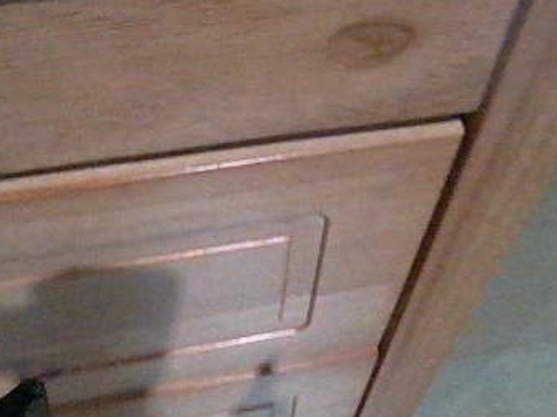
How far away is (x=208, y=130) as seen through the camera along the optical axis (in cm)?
17.6

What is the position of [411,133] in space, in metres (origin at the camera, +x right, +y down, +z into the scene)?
(0.039, -0.022, 0.200)

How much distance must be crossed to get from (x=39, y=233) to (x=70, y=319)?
0.050 metres

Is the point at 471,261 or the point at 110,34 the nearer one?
the point at 110,34

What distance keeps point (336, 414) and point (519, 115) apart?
22.6 centimetres

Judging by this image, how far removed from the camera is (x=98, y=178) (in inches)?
7.12

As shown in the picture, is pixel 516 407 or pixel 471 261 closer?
pixel 471 261

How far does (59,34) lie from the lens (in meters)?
0.144

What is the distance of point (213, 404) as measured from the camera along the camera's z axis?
0.313m

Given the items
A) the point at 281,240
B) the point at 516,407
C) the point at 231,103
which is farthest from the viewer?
the point at 516,407

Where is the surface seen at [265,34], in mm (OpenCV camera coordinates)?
(-3, -40, 156)

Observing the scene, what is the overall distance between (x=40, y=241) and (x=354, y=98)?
100mm

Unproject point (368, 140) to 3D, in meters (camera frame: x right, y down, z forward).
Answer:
(0.026, -0.020, 0.197)

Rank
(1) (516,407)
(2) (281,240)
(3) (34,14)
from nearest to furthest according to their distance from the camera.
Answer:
(3) (34,14) < (2) (281,240) < (1) (516,407)

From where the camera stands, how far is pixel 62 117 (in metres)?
0.161

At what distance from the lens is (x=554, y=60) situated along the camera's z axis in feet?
0.604

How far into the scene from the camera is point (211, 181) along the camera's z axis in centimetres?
19.2

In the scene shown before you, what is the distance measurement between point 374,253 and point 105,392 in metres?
0.131

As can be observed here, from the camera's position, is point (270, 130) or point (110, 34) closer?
point (110, 34)

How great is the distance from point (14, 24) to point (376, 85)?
9.0 centimetres

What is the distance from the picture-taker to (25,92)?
0.153 m

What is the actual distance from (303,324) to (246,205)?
8.8 cm

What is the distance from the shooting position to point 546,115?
202 mm
